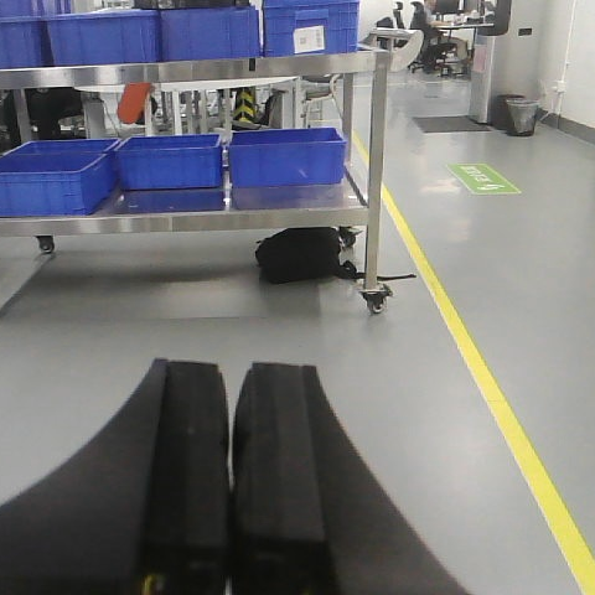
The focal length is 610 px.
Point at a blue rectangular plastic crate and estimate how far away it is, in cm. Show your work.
Pixel: (195, 34)
Endpoints: (161, 35), (258, 31)
Span in pixels = sqrt((258 - 161)^2 + (35 - 31)^2) = 97 px
True span ≈ 30.6 cm
Depth = focal length * true span / span in pixels = 610 * 30.6 / 97 = 192.4 cm
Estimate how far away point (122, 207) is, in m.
2.133
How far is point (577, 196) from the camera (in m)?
3.294
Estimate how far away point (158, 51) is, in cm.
193.1
